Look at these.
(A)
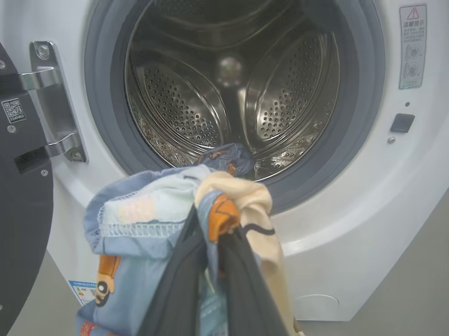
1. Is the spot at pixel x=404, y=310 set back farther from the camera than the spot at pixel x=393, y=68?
Yes
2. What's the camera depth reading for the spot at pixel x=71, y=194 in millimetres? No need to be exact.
Roughly 294 millimetres
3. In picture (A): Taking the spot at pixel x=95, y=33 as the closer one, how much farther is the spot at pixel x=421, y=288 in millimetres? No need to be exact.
Roughly 359 millimetres
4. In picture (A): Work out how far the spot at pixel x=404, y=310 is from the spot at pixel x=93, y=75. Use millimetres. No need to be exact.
Roughly 751 millimetres
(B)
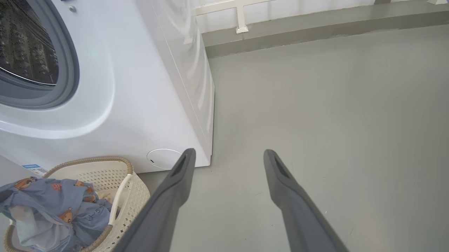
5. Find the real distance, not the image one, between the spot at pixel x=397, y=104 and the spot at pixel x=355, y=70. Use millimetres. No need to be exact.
Roughly 218 millimetres
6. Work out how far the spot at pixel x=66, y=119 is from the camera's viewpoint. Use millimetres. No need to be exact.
Roughly 367 millimetres
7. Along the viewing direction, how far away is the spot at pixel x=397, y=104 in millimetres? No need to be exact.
Roughly 519 millimetres
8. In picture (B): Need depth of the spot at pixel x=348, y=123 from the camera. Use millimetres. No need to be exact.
Roughly 510 millimetres
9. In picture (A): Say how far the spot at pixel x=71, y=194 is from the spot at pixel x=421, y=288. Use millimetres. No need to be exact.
Roughly 791 millimetres
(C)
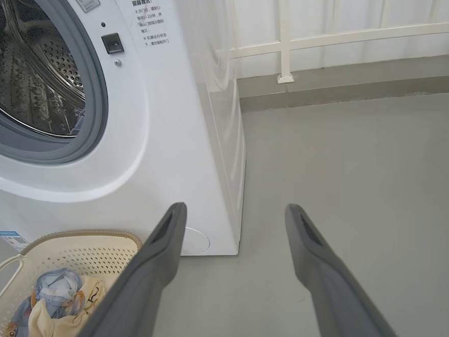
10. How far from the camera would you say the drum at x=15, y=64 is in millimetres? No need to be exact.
Roughly 577 millimetres
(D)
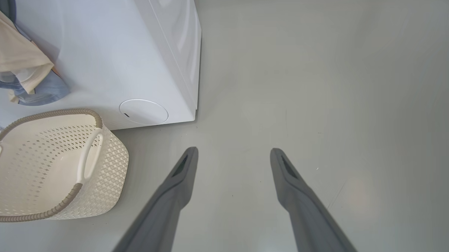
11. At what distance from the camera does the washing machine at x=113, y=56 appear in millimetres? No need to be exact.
Roughly 288 millimetres
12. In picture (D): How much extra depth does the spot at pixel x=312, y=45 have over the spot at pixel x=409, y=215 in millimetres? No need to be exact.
Roughly 253 millimetres
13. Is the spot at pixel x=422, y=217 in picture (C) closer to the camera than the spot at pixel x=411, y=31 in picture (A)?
No
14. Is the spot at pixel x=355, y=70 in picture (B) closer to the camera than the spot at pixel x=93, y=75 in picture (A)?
No
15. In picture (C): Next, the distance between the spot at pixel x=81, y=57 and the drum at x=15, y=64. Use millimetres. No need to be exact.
Roughly 425 millimetres
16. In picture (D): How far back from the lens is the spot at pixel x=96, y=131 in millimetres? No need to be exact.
Roughly 333 millimetres
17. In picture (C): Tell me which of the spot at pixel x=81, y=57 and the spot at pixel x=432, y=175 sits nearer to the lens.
The spot at pixel x=81, y=57
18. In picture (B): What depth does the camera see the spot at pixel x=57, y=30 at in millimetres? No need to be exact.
Roughly 236 millimetres
